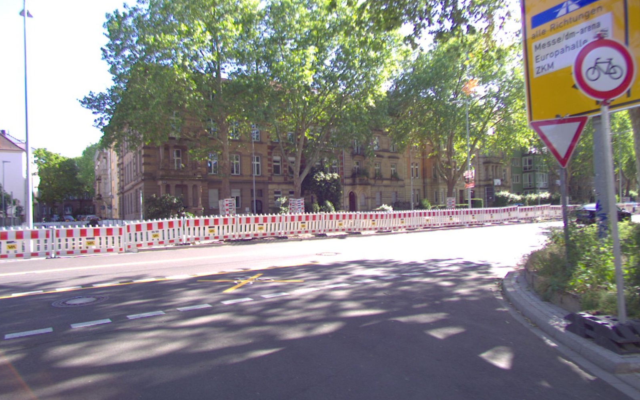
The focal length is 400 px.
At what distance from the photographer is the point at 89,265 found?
10776 millimetres

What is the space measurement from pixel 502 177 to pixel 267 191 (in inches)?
1795

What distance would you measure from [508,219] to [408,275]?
22998 millimetres

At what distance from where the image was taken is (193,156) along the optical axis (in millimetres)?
32918

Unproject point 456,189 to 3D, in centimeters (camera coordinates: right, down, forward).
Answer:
(2044, -161, 6195)

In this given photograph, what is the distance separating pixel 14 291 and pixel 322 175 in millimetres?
39987

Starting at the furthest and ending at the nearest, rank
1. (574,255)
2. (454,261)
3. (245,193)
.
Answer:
(245,193) → (454,261) → (574,255)

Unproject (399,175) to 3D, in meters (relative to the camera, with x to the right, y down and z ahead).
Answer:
(11.17, -3.36, 57.44)

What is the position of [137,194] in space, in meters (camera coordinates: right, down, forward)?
(-17.84, -0.52, 37.84)

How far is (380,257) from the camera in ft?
39.5

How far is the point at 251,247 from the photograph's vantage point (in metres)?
15.7

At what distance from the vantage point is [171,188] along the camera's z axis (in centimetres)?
3534

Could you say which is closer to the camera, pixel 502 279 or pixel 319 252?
pixel 502 279

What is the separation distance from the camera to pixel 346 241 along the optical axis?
18.7m

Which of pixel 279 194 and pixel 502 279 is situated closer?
pixel 502 279

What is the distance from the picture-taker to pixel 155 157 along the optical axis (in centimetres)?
3606

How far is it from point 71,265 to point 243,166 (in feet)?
106

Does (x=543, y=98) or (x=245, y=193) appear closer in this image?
(x=543, y=98)

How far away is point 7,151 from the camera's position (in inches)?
2219

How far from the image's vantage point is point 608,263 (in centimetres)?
574

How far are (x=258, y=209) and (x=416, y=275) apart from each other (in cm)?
3658

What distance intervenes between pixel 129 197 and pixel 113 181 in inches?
688

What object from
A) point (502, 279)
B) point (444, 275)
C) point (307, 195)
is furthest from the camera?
point (307, 195)
